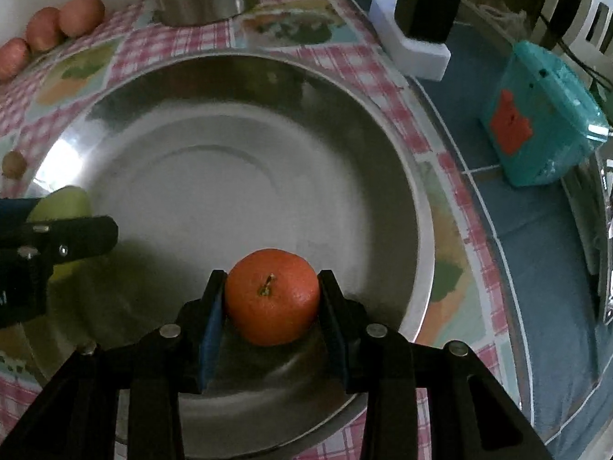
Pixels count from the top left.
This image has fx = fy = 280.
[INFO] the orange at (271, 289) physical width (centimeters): 4
